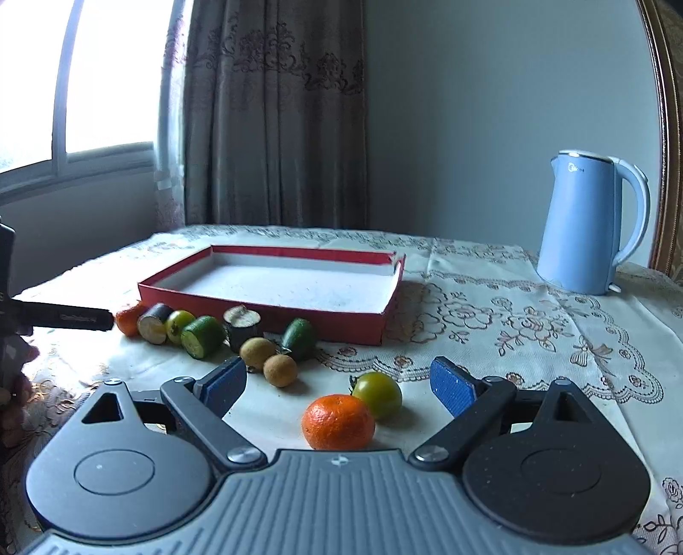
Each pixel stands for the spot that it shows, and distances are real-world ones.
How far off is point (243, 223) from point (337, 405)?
0.960 m

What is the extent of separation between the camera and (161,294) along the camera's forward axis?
1.147 ft

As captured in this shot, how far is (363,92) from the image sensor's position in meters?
1.305

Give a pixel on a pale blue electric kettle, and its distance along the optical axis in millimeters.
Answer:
(585, 222), 395 millimeters

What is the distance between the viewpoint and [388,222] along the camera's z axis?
1441 mm

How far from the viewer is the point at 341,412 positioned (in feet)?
0.580

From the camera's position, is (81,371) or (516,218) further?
(516,218)

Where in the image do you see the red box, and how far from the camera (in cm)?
[341, 326], 30.3 cm

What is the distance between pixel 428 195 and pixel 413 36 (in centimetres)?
75.2

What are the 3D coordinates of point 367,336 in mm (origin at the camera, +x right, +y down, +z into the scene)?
(28, 50, 302)

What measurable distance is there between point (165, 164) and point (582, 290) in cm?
115.8

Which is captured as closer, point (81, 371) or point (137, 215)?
point (81, 371)

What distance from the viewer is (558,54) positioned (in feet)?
2.441

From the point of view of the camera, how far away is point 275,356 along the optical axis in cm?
25.1

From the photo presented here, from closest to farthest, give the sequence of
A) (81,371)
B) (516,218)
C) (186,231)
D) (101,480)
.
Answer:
(101,480) < (81,371) < (186,231) < (516,218)

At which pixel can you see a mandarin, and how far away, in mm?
(337,421), 173 mm

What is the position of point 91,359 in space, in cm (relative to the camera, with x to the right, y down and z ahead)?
(-25.6, 7.7, 25.0)

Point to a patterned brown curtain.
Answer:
[278, 111]

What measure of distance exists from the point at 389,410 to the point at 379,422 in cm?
1.3

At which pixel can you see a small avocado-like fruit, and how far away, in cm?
[298,339], 28.0 cm

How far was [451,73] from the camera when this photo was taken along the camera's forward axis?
103.7 centimetres

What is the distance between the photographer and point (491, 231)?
3.719ft

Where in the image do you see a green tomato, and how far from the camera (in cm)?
[378,394], 20.7 cm
